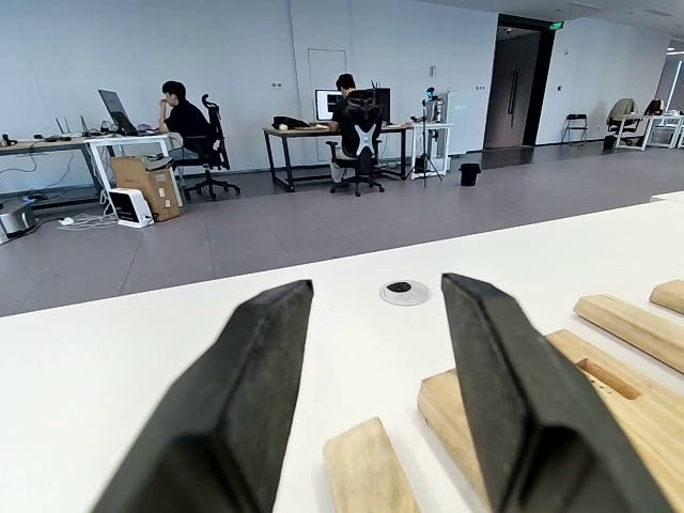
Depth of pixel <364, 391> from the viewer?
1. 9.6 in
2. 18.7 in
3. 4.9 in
1. 9.6 in
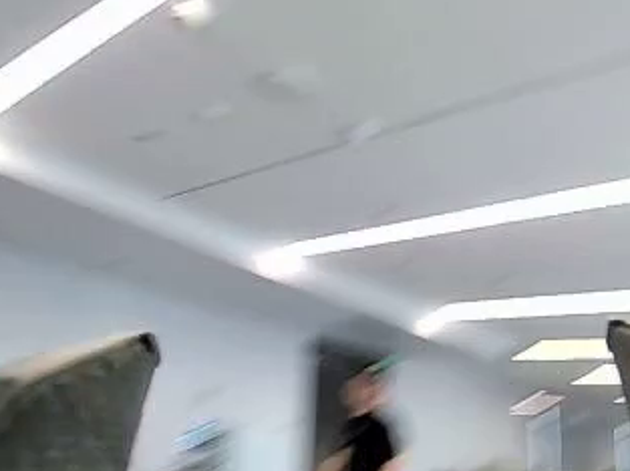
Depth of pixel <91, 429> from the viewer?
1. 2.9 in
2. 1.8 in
1. 2.9 in
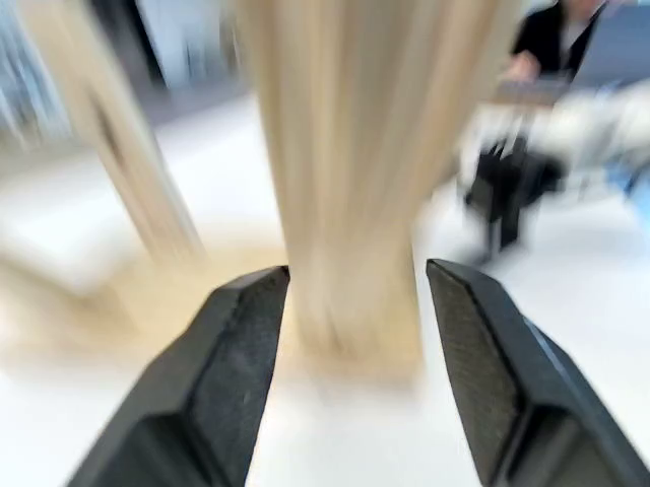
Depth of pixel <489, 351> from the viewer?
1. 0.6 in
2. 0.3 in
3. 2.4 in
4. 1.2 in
3. 2.4 in
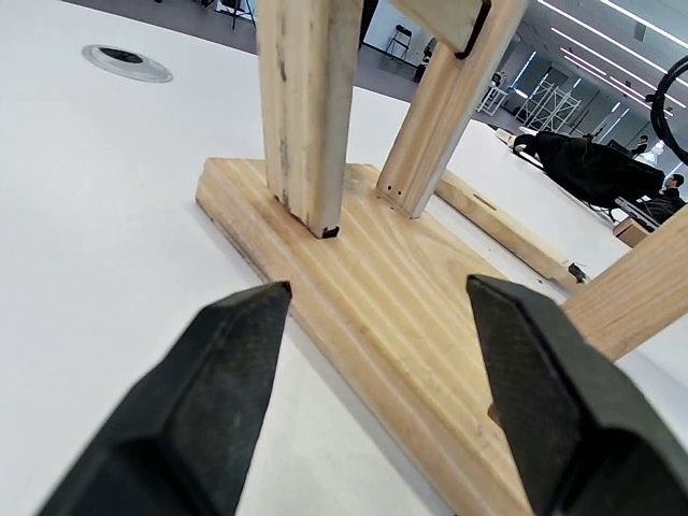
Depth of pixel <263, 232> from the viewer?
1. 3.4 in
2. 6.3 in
2. 6.3 in
